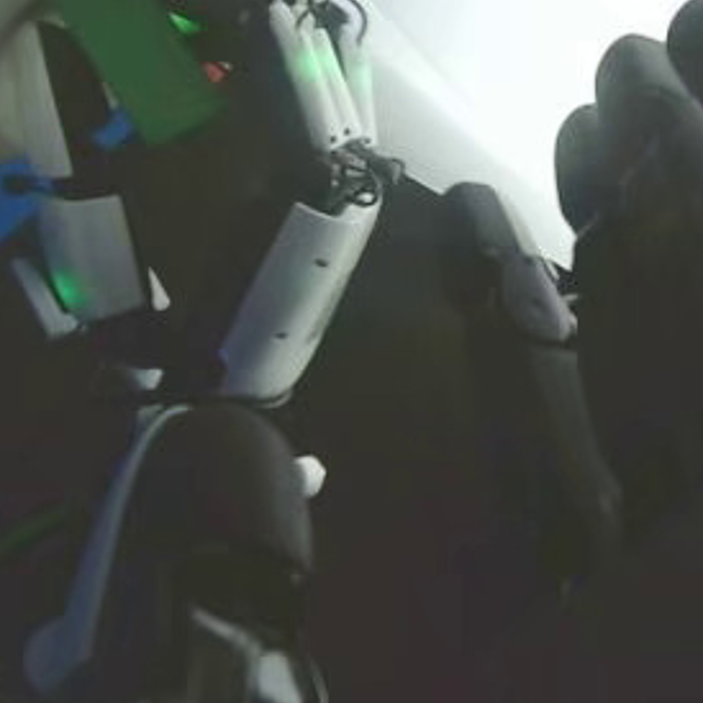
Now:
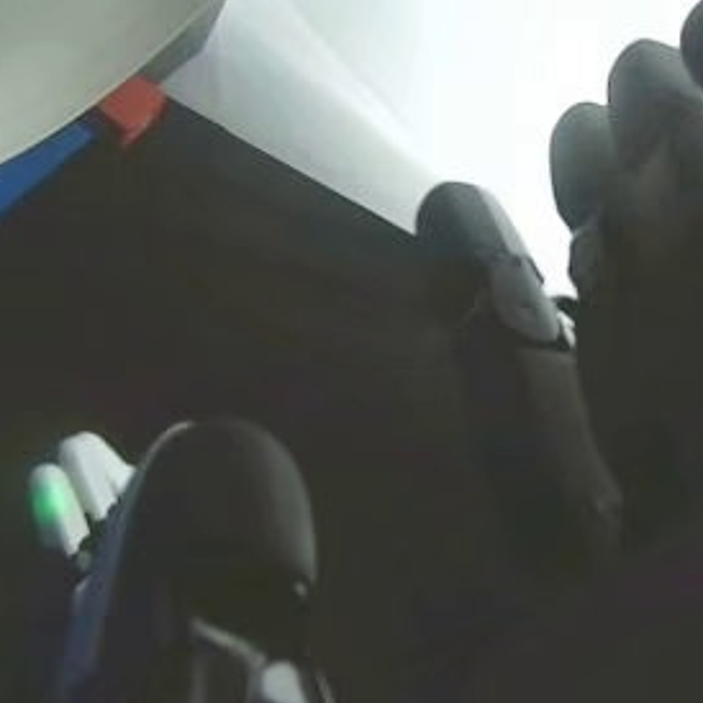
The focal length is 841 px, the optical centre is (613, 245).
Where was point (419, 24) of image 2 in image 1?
[481, 0]
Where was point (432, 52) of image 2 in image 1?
[494, 30]
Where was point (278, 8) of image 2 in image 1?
out of view
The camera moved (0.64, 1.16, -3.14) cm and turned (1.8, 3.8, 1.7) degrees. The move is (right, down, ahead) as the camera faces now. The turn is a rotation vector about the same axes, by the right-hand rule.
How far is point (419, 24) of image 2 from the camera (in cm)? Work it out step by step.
In image 1: (481, 0)
Lens distortion: small
Without the rotation = (481, 0) rotated by (-1.8, -3.8, -1.7) degrees = (418, 30)
Parallax in y = 30 - 24 = 6 px, too small to triangulate
Depth by eye ≈ 49.6 cm
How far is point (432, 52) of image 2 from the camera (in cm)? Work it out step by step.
In image 1: (494, 30)
Lens distortion: small
Without the rotation = (494, 30) rotated by (-1.8, -3.8, -1.7) degrees = (432, 60)
Parallax in y = 60 - 52 = 8 px, too small to triangulate
Depth by eye ≈ 51.1 cm
